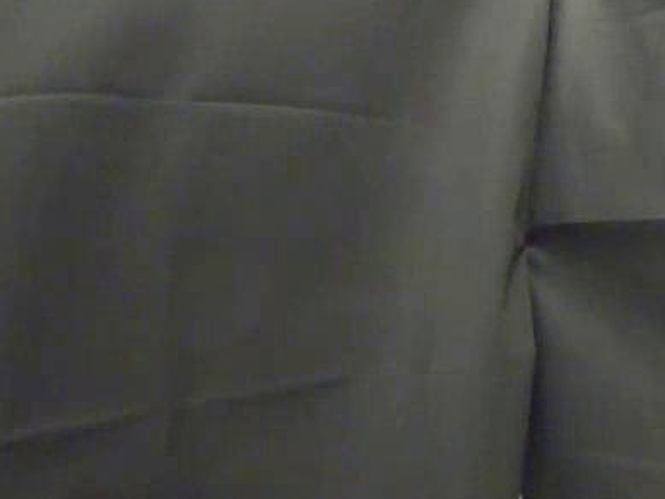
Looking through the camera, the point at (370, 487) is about 704 millimeters away.
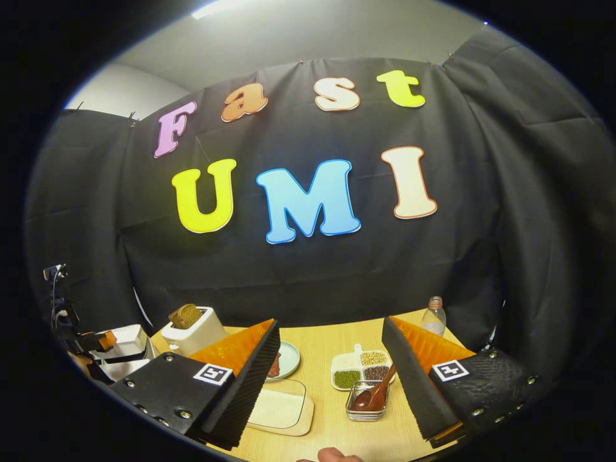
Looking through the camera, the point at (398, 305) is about 710 millimeters away.
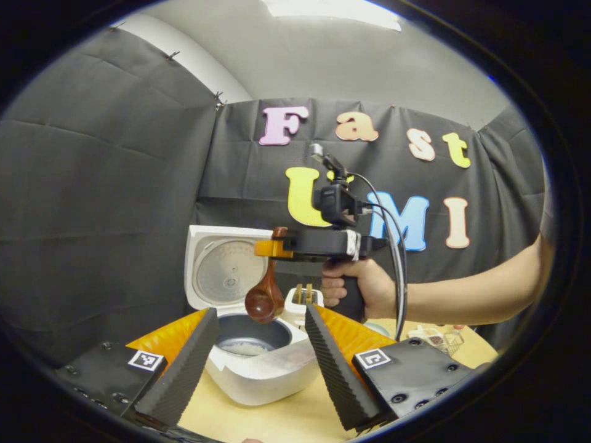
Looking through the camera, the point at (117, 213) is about 549 millimeters away.
